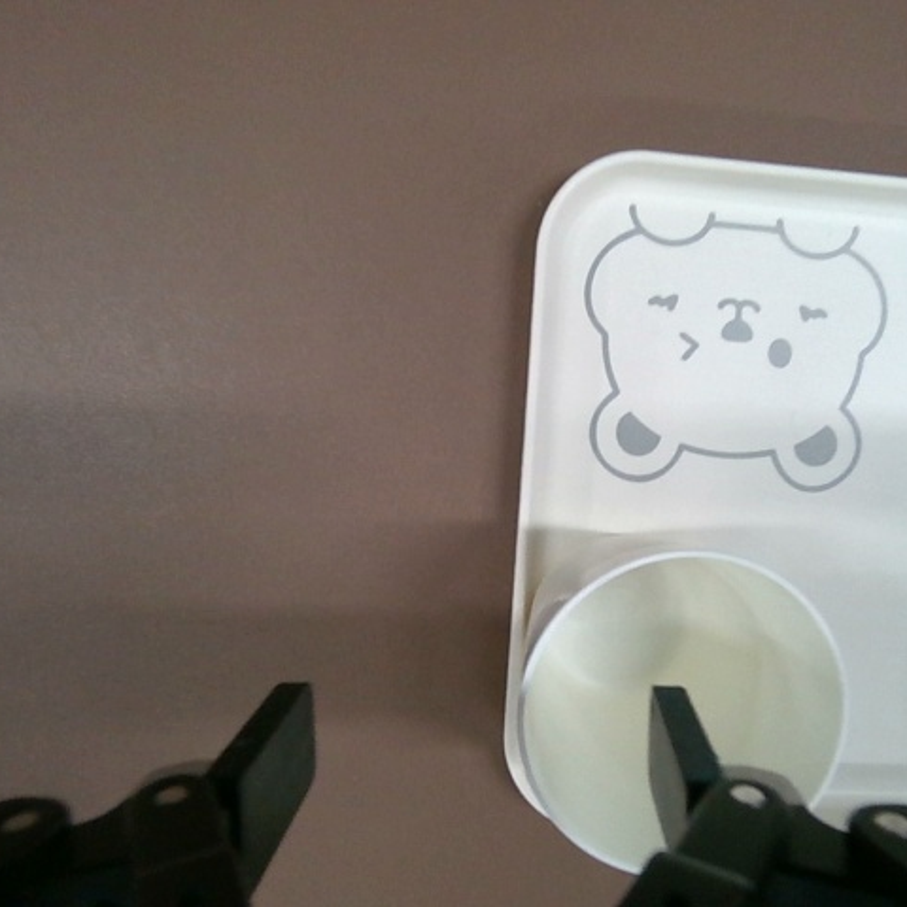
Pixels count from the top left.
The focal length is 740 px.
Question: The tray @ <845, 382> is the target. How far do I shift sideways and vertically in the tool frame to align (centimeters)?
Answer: right: 11.9 cm / up: 8.1 cm

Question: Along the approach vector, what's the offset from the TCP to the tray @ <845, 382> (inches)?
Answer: approximately 3.6 in

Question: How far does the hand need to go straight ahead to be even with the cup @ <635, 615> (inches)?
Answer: approximately 3.1 in

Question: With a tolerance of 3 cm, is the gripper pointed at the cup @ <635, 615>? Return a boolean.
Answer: false

